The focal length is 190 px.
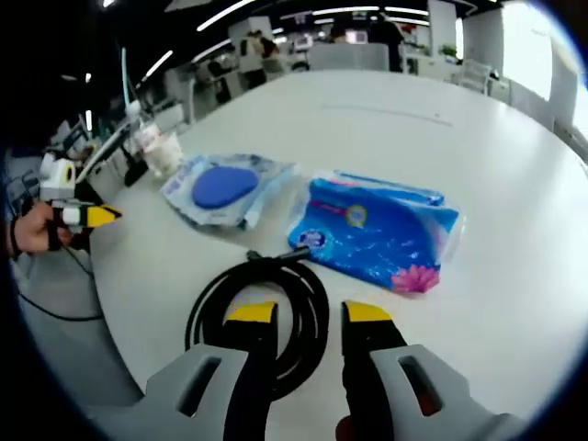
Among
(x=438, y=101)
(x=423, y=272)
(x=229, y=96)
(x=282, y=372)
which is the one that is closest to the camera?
(x=282, y=372)

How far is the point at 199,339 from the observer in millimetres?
119

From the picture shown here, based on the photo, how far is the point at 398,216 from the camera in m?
0.146

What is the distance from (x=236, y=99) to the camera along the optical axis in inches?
25.67

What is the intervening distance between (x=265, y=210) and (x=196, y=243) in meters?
0.089

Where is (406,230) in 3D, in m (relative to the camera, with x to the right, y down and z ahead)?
(0.083, 0.012, 0.142)

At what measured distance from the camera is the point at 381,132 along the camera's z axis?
0.901 ft

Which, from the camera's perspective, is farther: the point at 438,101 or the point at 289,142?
the point at 438,101

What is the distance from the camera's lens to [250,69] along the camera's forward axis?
2458 mm

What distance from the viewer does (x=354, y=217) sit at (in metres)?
0.164

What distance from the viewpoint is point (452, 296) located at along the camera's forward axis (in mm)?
109

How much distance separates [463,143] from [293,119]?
328 mm

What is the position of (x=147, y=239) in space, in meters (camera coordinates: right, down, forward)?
(-0.228, 0.035, 0.216)

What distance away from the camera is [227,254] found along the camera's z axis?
0.177m

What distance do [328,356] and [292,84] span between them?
814mm

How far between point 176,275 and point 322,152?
24.0 centimetres

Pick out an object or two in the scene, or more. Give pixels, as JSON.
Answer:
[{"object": "coiled black cable", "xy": [315, 317]}]

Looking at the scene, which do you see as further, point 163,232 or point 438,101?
point 438,101
